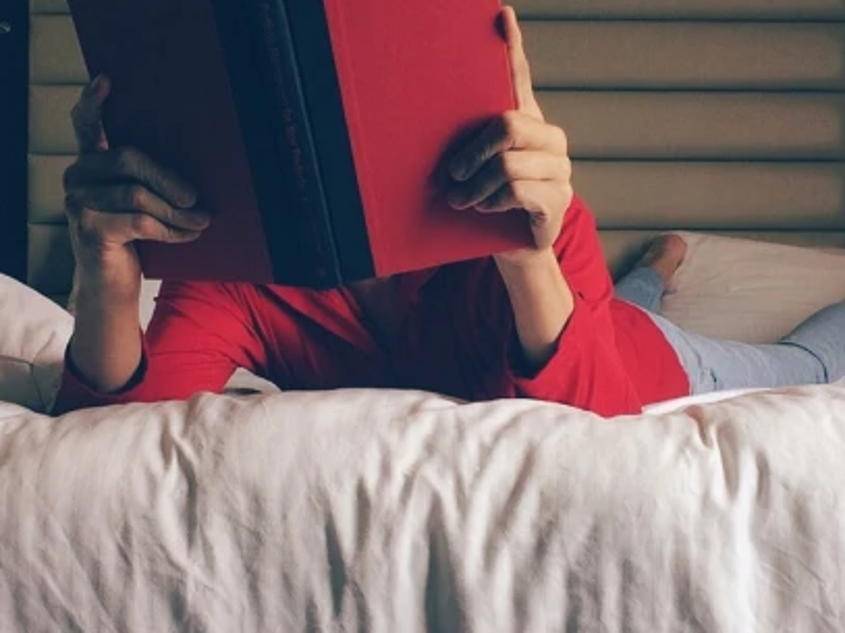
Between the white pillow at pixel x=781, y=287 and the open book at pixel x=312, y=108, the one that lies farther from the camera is the white pillow.
